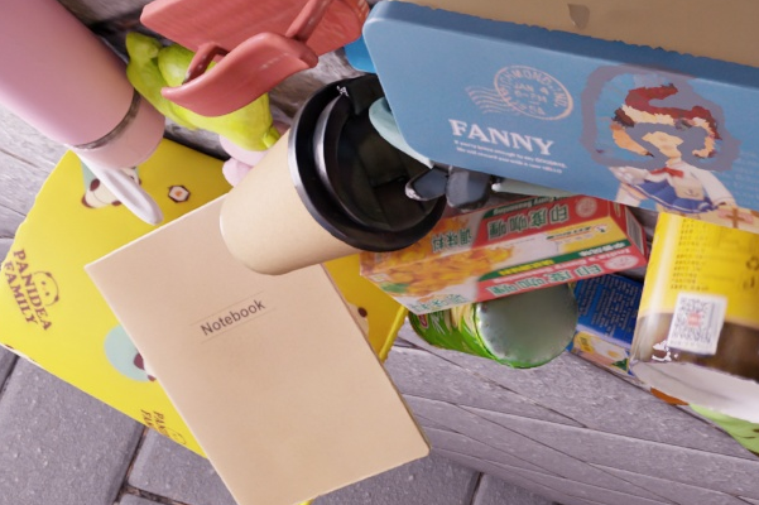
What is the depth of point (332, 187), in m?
0.585
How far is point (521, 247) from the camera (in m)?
0.675
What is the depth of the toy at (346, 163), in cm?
73.0
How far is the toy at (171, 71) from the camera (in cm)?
66.3
